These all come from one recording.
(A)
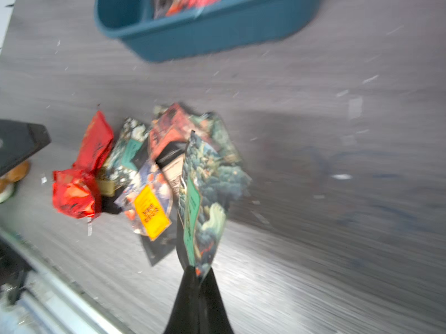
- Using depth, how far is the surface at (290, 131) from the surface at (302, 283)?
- 4.8 inches
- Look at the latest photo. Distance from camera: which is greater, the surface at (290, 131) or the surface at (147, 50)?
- the surface at (147, 50)
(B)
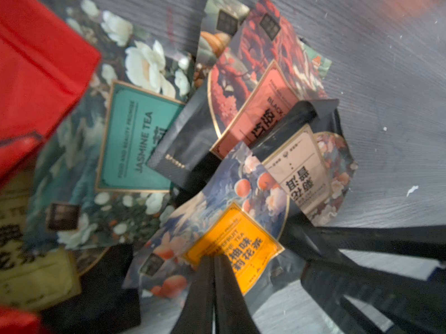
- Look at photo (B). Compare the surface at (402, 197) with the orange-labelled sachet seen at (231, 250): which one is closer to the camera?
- the orange-labelled sachet seen at (231, 250)
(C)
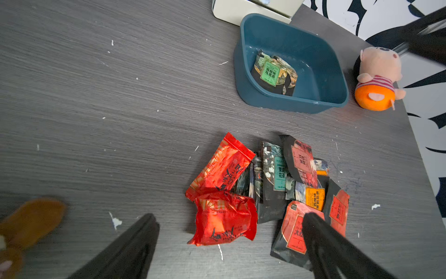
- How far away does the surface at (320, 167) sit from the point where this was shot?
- 12.0 inches
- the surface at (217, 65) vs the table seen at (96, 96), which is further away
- the surface at (217, 65)
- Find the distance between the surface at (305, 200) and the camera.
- 10.3 inches
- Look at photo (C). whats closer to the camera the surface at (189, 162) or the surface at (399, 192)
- the surface at (189, 162)
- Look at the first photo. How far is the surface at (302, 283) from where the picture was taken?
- 6.3 inches
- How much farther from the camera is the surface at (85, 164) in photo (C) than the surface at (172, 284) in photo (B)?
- 4.3 inches
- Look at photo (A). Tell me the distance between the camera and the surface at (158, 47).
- 7.8 inches
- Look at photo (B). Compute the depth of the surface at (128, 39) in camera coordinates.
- 2.6 inches
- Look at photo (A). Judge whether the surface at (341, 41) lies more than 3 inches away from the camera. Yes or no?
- yes
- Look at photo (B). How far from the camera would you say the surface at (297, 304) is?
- 6.0 inches
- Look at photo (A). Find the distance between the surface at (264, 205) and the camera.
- 7.0 inches
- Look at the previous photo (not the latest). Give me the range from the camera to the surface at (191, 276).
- 3.3 inches
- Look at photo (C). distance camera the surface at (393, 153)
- 17.4 inches
